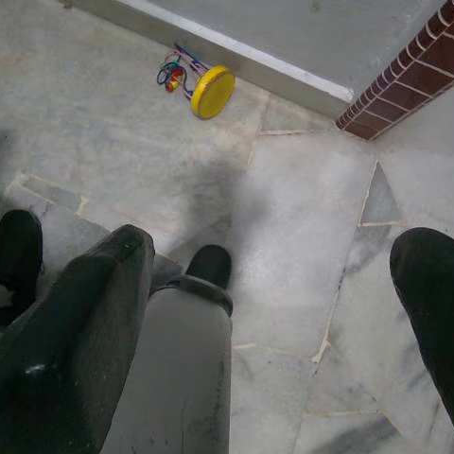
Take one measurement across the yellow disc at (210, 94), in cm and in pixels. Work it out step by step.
Physical span ≈ 8.5 cm
Edges: (199, 117), (225, 66)
Apparent span = sqrt((225 - 199)^2 + (117 - 66)^2) = 57 px
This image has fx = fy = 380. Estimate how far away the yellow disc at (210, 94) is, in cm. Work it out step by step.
Distance = focal length * physical span / apparent span = 380 * 8.5 / 57 = 56.7 cm
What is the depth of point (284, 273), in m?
0.633
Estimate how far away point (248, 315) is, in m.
0.629
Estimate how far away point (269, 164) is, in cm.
64.1
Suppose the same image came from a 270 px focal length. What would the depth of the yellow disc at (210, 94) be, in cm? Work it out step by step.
Distance = focal length * physical span / apparent span = 270 * 8.5 / 57 = 40.3 cm
